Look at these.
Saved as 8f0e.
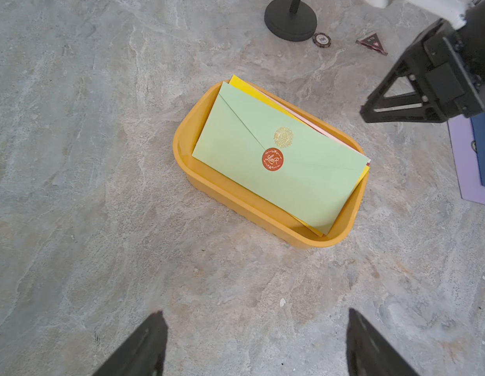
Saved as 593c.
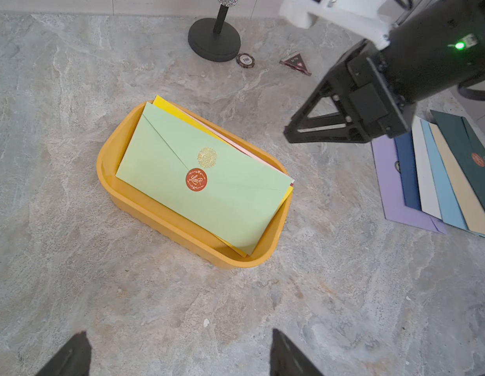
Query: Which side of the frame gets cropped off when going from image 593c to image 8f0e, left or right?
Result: Right.
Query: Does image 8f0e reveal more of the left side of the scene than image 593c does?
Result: Yes.
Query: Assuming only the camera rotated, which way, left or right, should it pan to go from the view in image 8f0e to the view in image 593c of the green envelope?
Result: Right.
